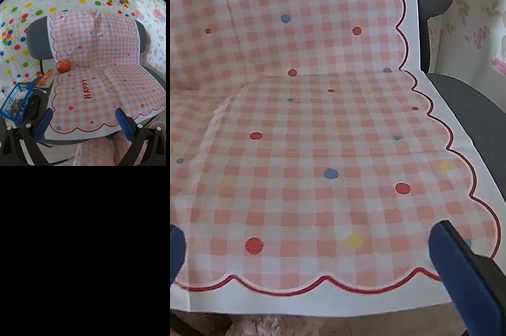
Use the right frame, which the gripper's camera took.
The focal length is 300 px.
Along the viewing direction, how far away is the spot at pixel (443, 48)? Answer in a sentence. In camera coordinates, the spot at pixel (443, 48) has a depth of 79 cm.
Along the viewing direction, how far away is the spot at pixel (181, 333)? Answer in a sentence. In camera coordinates, the spot at pixel (181, 333) has a depth of 30 cm.
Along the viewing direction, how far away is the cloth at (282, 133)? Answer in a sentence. In camera coordinates, the cloth at (282, 133) has a depth of 35 cm.
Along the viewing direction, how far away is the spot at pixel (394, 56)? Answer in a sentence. In camera coordinates, the spot at pixel (394, 56) has a depth of 48 cm.
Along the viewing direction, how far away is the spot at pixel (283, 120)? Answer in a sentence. In camera coordinates, the spot at pixel (283, 120) has a depth of 37 cm.
